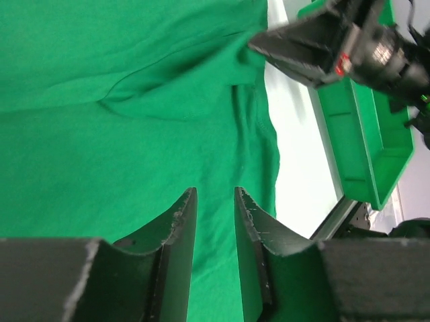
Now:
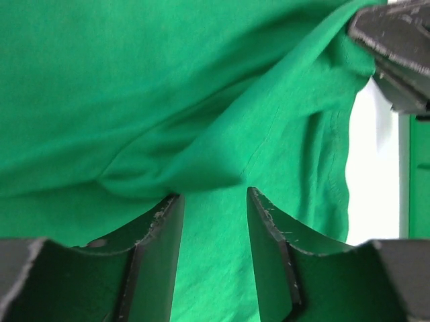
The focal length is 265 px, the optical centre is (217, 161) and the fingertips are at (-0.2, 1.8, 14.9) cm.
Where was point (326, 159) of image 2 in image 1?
[252, 104]
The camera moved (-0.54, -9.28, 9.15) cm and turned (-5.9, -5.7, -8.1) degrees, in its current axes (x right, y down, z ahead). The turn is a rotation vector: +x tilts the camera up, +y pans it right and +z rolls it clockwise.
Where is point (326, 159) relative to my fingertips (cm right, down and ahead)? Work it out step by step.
Match in image 1: (252, 104)
Lens distortion: small
Corrected for the turn = (252, 104) rotated by (5.9, 5.7, 8.1) degrees = (291, 81)
Shift in y = 81 - 159 = -78 px
Pixels from centre = 81 - 161 = -80 px
Depth = (focal length * move down - pixels from centre * move ahead) / shift = (265 * (-9.28) - (-80) * 9.15) / (-78) = (-2459.2 - (-732)) / (-78) = -1727.2 / (-78) = 22.1 cm
Right of the camera = (x - centre x) * depth / focal length = (326 - 217) * 22.1 / 265 = 9.1 cm
Down from the camera = (y - centre y) * depth / focal length = (159 - 161) * 22.1 / 265 = -0.2 cm
Offset = (right, down, depth) - fingertips = (9.1, -0.2, 22.1) - (-0.2, 1.8, 14.9) = (9.3, -2.0, 7.2) cm
Is that point where the fingertips would close? no
